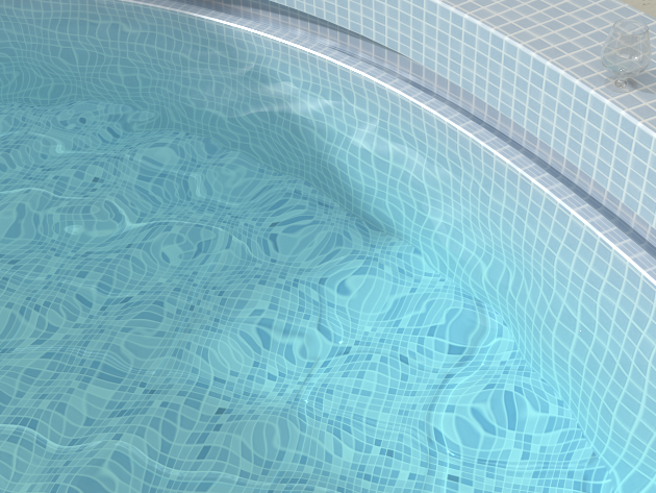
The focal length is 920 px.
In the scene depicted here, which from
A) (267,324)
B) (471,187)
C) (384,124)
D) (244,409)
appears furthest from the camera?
(384,124)

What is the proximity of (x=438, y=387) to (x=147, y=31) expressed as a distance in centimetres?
170

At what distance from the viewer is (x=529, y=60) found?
2.09 metres

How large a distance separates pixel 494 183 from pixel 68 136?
115 cm

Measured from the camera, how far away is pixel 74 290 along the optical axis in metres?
2.04

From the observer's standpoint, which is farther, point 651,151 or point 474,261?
point 474,261

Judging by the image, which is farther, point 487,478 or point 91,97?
point 91,97

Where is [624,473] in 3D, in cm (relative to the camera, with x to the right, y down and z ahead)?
(52, 39, 163)

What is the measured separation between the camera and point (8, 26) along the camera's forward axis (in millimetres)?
3009

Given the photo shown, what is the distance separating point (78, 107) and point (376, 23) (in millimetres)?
876

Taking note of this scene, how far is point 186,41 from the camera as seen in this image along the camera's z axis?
9.47 feet

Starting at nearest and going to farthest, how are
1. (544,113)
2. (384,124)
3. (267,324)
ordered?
(267,324), (544,113), (384,124)

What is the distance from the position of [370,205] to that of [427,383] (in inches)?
22.1

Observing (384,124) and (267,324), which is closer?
(267,324)

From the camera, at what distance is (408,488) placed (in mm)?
1627

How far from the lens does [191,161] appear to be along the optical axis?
2.39 m

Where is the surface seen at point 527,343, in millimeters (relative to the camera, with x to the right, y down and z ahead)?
(401, 194, 1868)

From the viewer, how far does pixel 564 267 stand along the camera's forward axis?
79.9 inches

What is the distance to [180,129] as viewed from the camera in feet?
8.22

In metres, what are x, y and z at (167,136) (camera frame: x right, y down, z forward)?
(-0.43, -0.30, 2.48)

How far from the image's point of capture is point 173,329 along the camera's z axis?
1937 millimetres

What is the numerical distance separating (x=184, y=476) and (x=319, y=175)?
0.91 metres

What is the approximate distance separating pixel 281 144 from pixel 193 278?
0.54 metres
